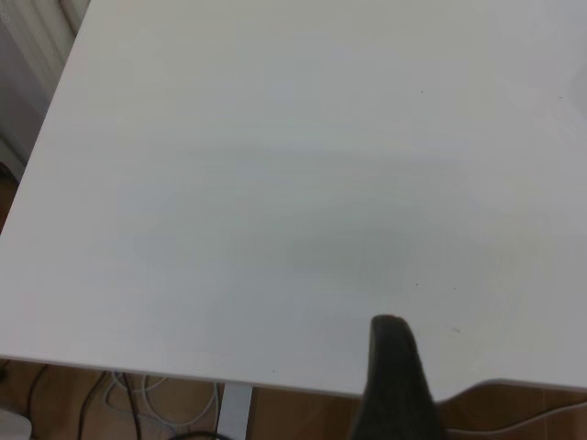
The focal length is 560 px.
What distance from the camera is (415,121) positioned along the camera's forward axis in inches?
22.67

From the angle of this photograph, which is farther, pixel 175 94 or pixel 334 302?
pixel 175 94

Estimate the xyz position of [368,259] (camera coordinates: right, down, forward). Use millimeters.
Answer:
(62, 30, 509)

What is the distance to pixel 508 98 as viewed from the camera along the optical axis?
58.3 cm

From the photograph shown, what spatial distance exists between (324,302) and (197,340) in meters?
0.11

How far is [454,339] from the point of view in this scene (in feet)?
1.55

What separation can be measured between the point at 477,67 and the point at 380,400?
573 millimetres

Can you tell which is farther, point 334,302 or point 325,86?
point 325,86

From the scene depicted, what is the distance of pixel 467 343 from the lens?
1.548 feet

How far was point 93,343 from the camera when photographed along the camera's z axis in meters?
0.48

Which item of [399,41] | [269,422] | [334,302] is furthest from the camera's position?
[269,422]

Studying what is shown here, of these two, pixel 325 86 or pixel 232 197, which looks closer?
pixel 232 197

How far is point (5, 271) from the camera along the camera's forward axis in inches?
20.44

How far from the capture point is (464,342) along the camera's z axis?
1.550 ft

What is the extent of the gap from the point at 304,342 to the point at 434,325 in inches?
4.37

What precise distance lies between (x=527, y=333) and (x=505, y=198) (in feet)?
0.42

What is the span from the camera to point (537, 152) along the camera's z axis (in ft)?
1.81

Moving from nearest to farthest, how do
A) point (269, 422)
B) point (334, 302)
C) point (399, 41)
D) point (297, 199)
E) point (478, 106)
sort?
point (334, 302) < point (297, 199) < point (478, 106) < point (399, 41) < point (269, 422)

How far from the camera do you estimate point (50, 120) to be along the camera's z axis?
598mm

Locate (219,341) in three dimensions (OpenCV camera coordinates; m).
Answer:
(-0.069, 0.098, 0.481)

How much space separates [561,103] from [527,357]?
0.27m

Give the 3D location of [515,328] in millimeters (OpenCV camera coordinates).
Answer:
(180, 86, 476)

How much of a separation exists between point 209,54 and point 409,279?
0.34 m
